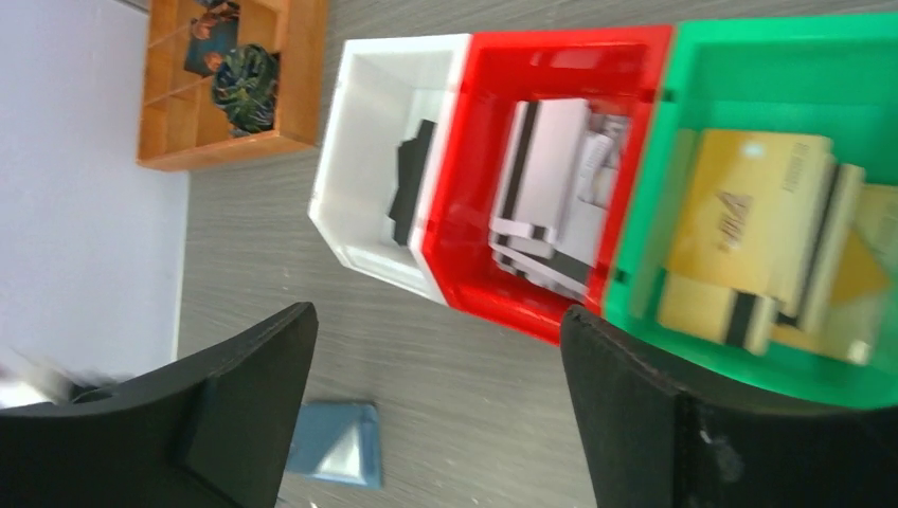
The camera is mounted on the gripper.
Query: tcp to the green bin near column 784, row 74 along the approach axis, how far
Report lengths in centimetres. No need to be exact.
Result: The green bin near column 784, row 74: 12 centimetres.
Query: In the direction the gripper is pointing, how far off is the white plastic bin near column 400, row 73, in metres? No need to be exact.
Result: Around 0.26 metres to go.
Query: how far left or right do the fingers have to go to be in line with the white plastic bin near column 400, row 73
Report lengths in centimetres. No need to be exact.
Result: 3 centimetres left.
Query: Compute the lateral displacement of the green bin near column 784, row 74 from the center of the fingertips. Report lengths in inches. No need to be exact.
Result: Roughly 6 inches right.
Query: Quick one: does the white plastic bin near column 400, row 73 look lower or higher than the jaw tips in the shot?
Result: In the shot, the white plastic bin near column 400, row 73 appears higher than the jaw tips.
